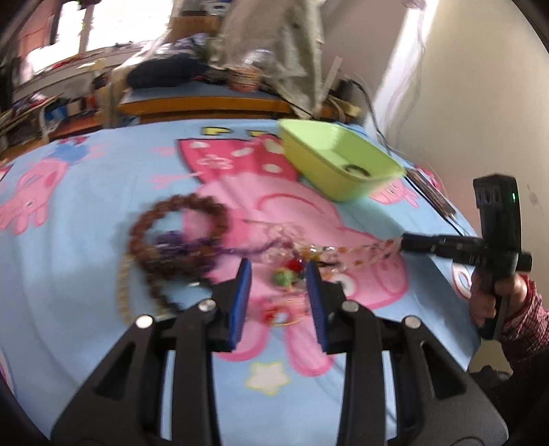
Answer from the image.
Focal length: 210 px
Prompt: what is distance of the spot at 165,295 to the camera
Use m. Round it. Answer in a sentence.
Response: I'd estimate 0.13 m.

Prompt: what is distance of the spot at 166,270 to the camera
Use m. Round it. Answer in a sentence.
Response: I'd estimate 0.13 m.

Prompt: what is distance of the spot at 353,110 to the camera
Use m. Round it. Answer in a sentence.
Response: I'd estimate 0.57 m.

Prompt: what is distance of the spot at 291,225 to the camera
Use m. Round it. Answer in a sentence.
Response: I'd estimate 0.21 m.

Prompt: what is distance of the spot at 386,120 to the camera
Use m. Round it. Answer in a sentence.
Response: I'd estimate 0.63 m.

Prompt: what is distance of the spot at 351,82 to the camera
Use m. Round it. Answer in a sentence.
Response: I'd estimate 0.54 m.

